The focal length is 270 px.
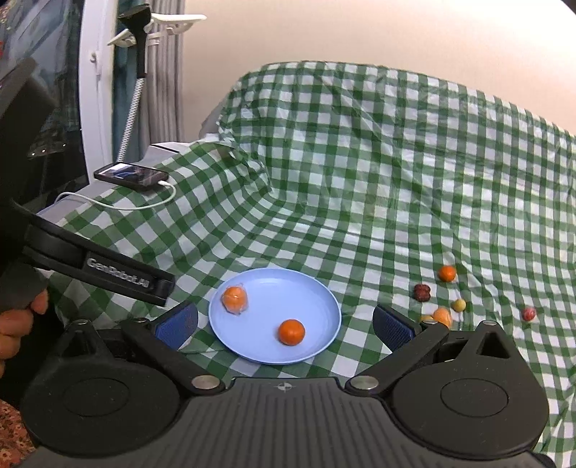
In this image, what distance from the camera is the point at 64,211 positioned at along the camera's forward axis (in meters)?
0.311

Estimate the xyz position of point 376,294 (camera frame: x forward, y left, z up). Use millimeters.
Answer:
(461, -162, -97)

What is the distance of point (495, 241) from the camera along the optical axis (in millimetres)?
544

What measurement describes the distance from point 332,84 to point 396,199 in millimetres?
358

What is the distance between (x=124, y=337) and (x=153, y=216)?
39.4 centimetres

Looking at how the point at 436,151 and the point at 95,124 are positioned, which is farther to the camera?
the point at 95,124

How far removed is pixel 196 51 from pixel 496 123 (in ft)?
3.664

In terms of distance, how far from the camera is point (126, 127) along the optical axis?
68.8 centimetres

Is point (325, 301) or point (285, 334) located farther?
point (325, 301)

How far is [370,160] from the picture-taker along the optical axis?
0.660 metres

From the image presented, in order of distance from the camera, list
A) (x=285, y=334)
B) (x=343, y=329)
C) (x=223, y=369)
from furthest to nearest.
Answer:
(x=343, y=329) > (x=285, y=334) > (x=223, y=369)

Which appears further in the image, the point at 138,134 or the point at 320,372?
the point at 138,134

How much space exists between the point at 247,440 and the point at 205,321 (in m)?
0.364

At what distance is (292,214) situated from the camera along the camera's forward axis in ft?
2.270

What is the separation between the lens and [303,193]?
707 millimetres

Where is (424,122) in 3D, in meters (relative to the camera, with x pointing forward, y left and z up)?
(0.590, -0.361, 0.309)

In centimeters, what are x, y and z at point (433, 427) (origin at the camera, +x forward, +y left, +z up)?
(3.7, -2.9, -3.7)

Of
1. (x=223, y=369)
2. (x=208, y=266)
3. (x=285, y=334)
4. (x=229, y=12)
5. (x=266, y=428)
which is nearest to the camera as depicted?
(x=266, y=428)

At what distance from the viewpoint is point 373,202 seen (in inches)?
25.94

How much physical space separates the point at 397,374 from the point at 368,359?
32.5 centimetres

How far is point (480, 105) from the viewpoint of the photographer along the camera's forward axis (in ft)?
1.714

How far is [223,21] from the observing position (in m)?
0.773

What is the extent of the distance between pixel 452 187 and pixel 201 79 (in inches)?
39.36
